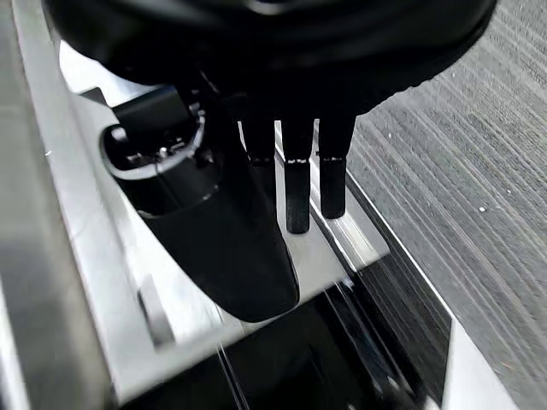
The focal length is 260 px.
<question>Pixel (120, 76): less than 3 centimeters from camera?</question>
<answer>No.</answer>
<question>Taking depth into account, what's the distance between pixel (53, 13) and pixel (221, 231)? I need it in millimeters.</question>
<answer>55 millimeters.</answer>
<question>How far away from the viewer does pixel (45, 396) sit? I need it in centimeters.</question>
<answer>16.3 centimeters.</answer>
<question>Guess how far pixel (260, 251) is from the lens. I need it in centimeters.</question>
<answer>9.1 centimeters.</answer>
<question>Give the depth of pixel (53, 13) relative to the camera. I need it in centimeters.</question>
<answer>4.4 centimeters.</answer>
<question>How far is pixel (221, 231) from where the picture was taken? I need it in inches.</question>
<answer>2.9 inches.</answer>
